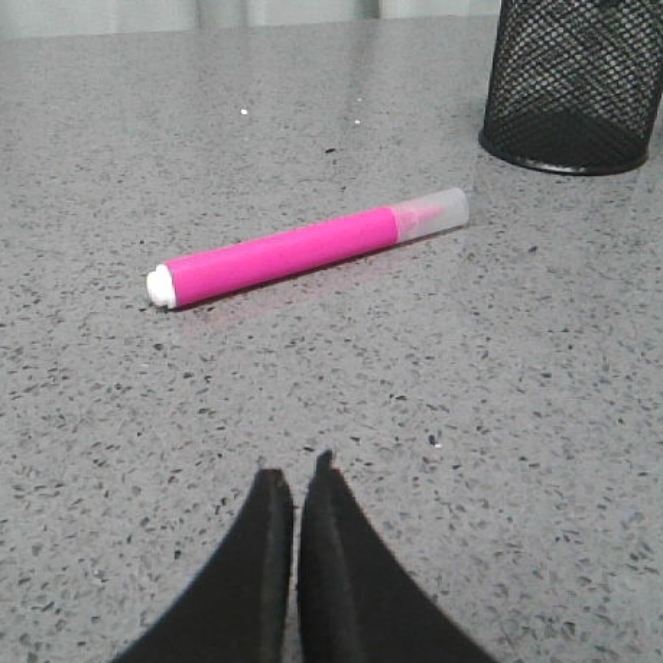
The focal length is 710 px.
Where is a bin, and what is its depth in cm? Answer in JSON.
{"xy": [581, 80], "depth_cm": 31.8}
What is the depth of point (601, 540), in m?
0.162
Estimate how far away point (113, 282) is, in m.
0.256
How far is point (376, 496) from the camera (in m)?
0.173
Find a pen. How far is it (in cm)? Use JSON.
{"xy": [308, 247], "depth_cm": 25.5}
